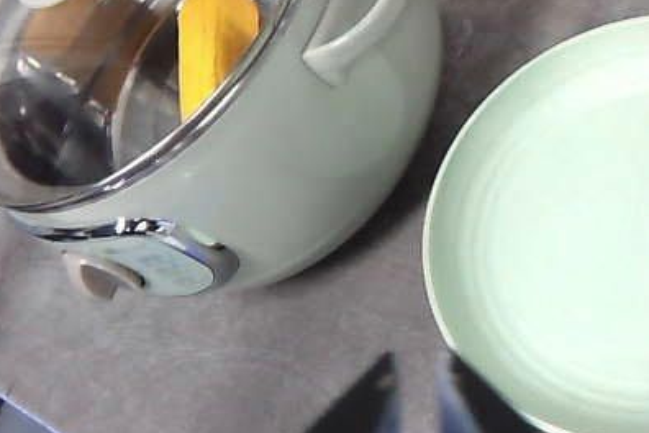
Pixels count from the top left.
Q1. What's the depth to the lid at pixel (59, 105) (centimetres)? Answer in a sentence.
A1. The distance between the camera and the lid at pixel (59, 105) comes out to 41.0 cm.

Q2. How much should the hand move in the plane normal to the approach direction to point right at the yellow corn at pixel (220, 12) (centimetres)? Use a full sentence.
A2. The gripper should go 10.9 cm to the left and 3.6 cm up.

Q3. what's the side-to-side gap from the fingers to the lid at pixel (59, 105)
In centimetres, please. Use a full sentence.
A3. Taken left-right from the claw, the lid at pixel (59, 105) is located 19.9 cm to the left.

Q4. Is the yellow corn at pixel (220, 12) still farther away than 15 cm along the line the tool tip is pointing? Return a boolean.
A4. True

